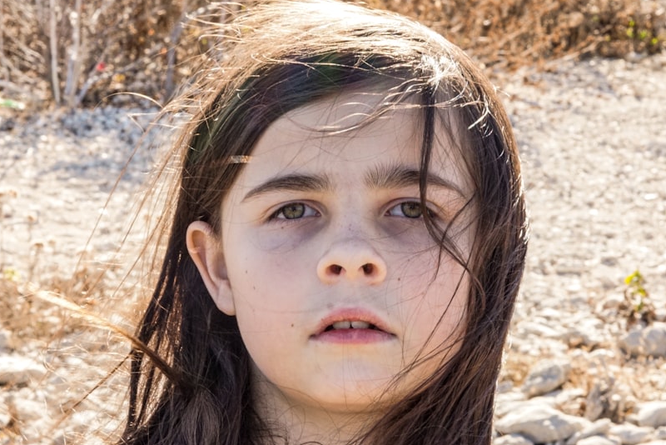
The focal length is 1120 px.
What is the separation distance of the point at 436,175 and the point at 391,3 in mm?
5073

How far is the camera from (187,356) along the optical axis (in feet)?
6.34

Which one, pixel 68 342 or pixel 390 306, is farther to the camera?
pixel 68 342

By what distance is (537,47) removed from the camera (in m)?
6.90

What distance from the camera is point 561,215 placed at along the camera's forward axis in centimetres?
527

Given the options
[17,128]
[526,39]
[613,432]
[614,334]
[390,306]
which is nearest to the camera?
[390,306]

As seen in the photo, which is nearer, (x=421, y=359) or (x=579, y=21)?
(x=421, y=359)

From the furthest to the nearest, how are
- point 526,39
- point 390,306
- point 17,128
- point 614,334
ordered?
1. point 526,39
2. point 17,128
3. point 614,334
4. point 390,306

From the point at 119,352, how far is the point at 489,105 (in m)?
0.97

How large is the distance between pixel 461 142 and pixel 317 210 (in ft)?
0.84

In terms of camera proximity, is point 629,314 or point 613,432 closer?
point 613,432

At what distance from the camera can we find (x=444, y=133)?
173cm

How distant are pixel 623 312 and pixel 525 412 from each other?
0.94 metres

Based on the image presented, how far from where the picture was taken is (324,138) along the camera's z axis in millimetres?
1677

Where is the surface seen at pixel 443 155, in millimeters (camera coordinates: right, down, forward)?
(169, -102, 1714)

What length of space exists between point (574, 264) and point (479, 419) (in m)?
2.95

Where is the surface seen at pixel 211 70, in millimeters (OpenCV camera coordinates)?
(-221, -277, 2048)

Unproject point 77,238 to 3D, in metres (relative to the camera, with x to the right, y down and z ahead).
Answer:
(-1.07, 0.07, 4.70)

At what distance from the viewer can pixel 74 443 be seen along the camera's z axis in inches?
81.1

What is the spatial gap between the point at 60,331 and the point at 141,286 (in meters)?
0.34

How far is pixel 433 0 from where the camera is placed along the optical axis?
6930mm

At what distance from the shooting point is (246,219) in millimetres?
1737

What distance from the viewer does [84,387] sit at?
3244 millimetres
